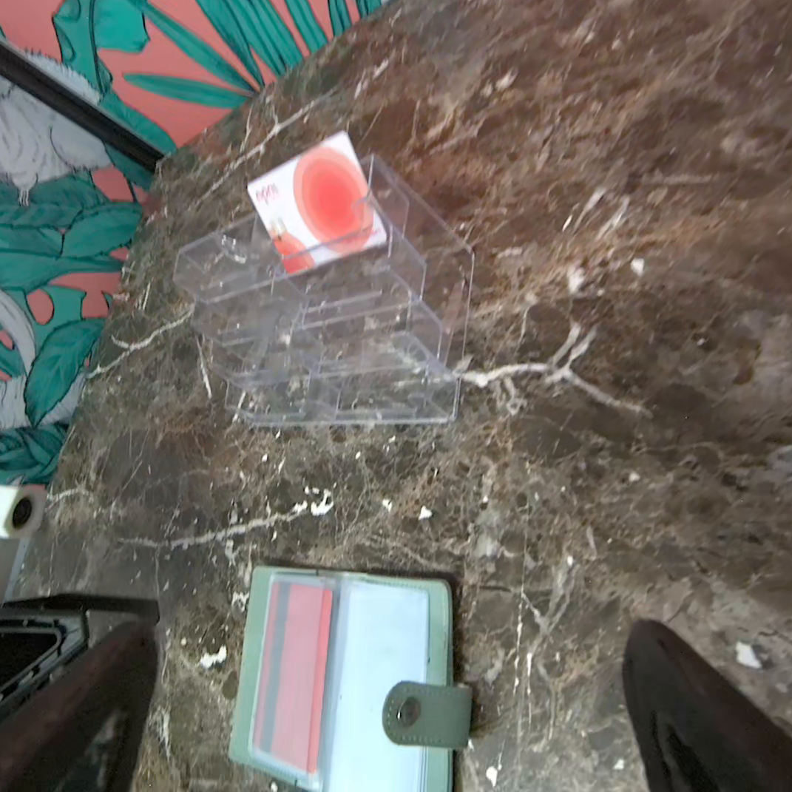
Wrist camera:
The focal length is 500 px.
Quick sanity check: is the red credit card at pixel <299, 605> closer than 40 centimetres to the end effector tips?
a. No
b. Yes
b

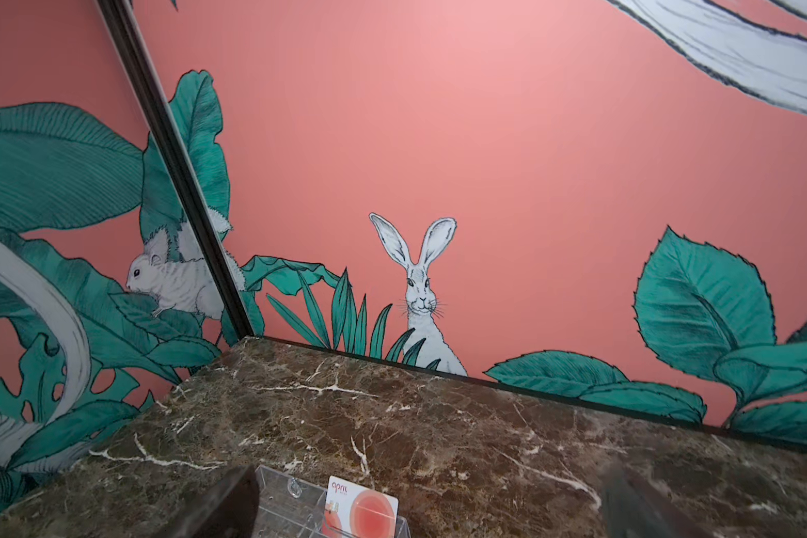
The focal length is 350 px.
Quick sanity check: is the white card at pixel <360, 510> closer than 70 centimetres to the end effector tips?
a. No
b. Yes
b

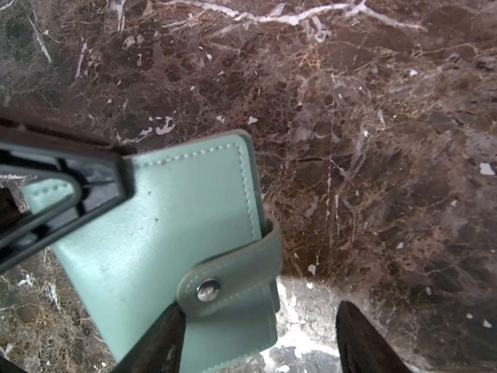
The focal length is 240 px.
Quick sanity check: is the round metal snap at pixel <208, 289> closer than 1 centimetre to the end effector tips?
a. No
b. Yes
a

